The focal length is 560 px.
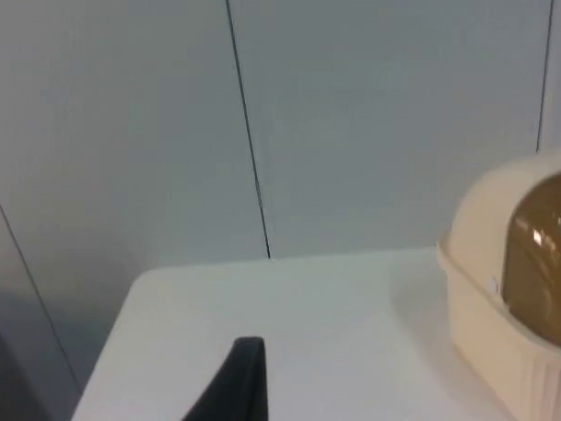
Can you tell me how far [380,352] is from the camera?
0.686 meters

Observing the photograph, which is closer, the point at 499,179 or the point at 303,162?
the point at 499,179

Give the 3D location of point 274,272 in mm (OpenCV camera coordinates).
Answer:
(-10, 96, 871)

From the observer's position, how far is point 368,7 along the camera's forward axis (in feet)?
2.308

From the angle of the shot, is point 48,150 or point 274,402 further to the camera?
point 48,150

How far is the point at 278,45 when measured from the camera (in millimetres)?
727

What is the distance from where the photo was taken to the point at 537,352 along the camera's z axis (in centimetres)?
48.9

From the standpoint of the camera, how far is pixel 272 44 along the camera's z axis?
727 mm

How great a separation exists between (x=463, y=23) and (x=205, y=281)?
0.509 meters

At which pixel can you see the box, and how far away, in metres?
(496, 300), 0.546 metres

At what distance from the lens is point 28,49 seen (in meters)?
0.736

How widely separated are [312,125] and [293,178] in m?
0.086

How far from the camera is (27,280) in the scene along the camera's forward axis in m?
0.925

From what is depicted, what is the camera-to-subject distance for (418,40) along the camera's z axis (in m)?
0.723

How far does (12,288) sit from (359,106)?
0.631 m

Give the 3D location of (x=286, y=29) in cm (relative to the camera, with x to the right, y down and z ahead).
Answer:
(0.8, -22.8, 71.7)

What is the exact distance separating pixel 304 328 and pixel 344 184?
22.2 cm

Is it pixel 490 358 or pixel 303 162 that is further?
pixel 303 162
